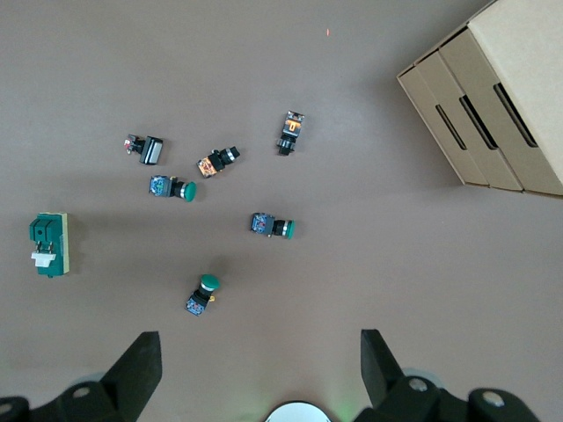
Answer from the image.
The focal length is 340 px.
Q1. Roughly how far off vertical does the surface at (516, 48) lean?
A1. 89°

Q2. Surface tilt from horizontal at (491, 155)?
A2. 90°

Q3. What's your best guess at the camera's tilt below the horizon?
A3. 81°

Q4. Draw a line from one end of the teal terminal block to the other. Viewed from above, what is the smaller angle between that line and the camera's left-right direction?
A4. 87°

